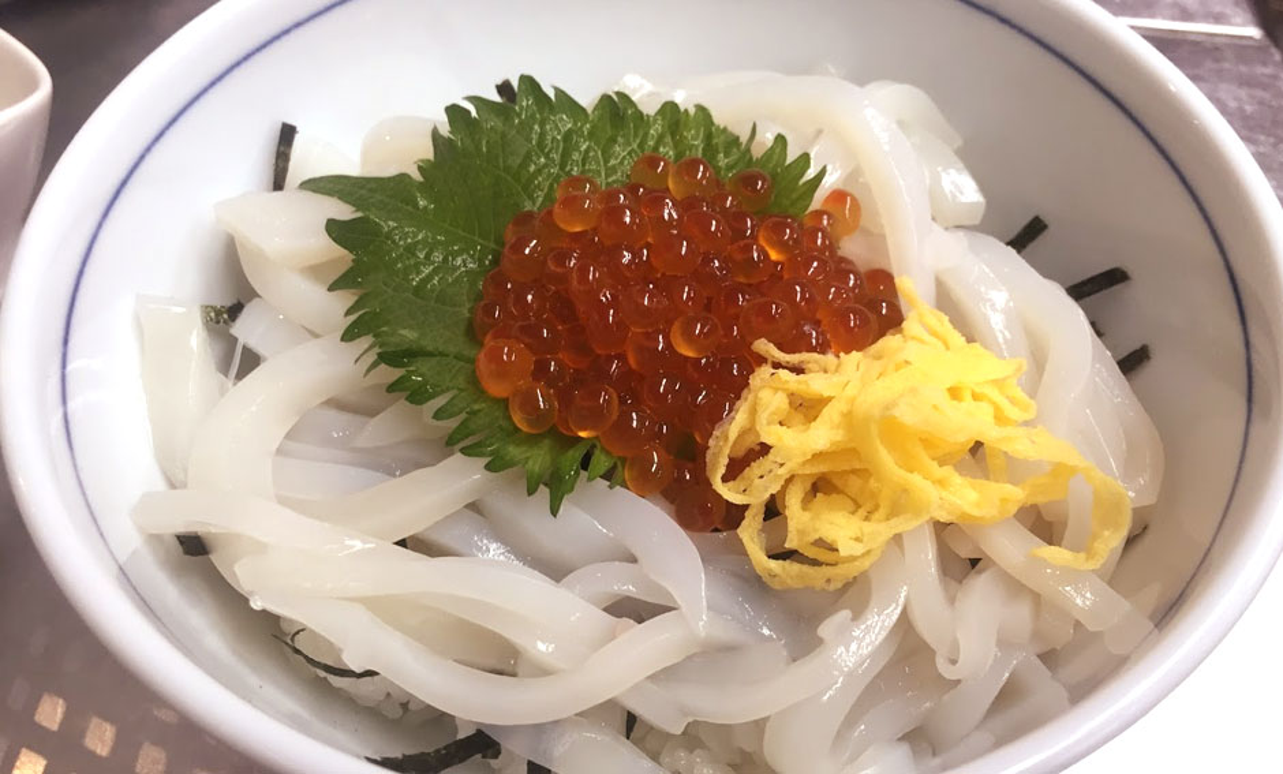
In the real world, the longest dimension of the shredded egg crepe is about 0.04 m.
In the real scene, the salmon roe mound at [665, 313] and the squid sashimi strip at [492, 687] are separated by 0.05 m, point to point.
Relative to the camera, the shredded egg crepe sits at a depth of 0.16 m.
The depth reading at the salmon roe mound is 0.17 m.
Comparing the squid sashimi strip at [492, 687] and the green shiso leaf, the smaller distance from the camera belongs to the squid sashimi strip.
